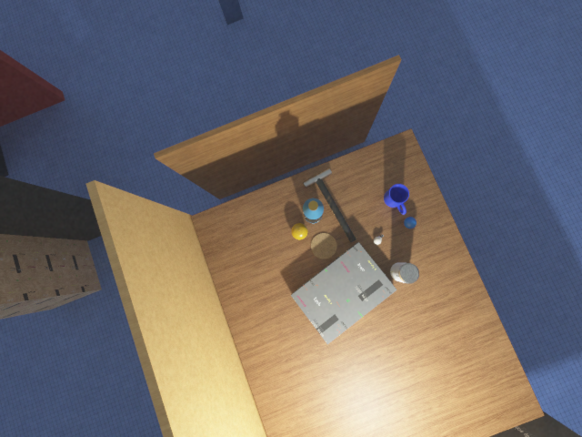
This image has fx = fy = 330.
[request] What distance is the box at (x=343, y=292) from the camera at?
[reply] about 112.9 cm
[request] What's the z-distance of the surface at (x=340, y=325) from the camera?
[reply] about 111.6 cm
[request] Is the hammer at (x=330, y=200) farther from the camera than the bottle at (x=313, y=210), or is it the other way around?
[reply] the hammer
